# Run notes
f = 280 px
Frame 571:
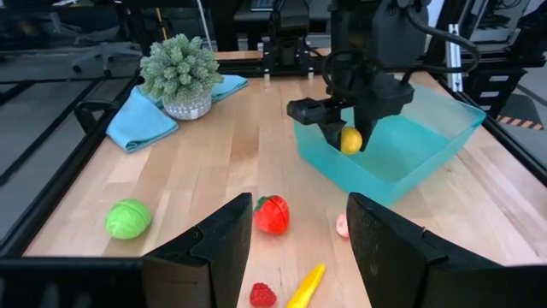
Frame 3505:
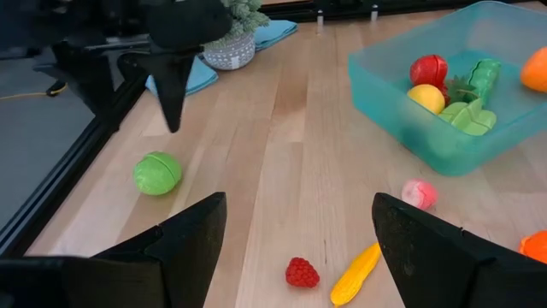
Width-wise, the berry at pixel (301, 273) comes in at 2.5 cm.
